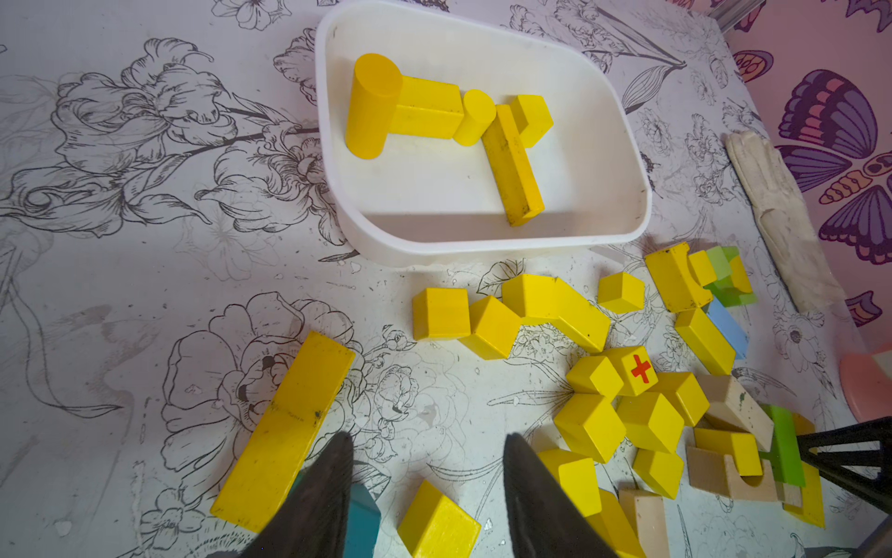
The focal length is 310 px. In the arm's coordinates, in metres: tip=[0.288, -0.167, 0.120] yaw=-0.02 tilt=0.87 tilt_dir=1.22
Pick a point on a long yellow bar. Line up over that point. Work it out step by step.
Long yellow bar: at (285, 435)
Spot straight below the gripper: (366, 420)
Error right in the image ≈ -0.046 m
Error up in the image ≈ -0.004 m
Image right, in the arm's axes = (cos(yaw), sin(yaw)) = (cos(-0.02), sin(-0.02)) = (1.000, -0.020)
Image up, in the arm's axes = (-sin(yaw), cos(yaw)) = (0.020, 1.000)
Move = error right × image right + error up × image up = -0.046 × (1.000, -0.020) + (-0.004) × (0.020, 1.000) = (-0.046, -0.003) m
New position = tip + move = (0.288, -0.167) + (-0.046, -0.003) = (0.242, -0.170) m
Length of the move = √((-0.046)² + (-0.003)²) = 0.046 m
Already lined up (within 0.02 m)? 0.046 ≥ 0.02, so no
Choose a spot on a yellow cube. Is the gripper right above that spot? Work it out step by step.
Yellow cube: at (437, 524)
Spot straight below the gripper: (366, 420)
Error right in the image ≈ 0.035 m
Error up in the image ≈ -0.046 m
Image right, in the arm's axes = (cos(yaw), sin(yaw)) = (cos(-0.02), sin(-0.02)) = (1.000, -0.020)
Image up, in the arm's axes = (-sin(yaw), cos(yaw)) = (0.020, 1.000)
Move = error right × image right + error up × image up = 0.035 × (1.000, -0.020) + (-0.046) × (0.020, 1.000) = (0.034, -0.047) m
New position = tip + move = (0.288, -0.167) + (0.034, -0.047) = (0.322, -0.214) m
Length of the move = √(0.034² + (-0.047)²) = 0.058 m
Lined up (within 0.02 m)? 0.058 ≥ 0.02, so no
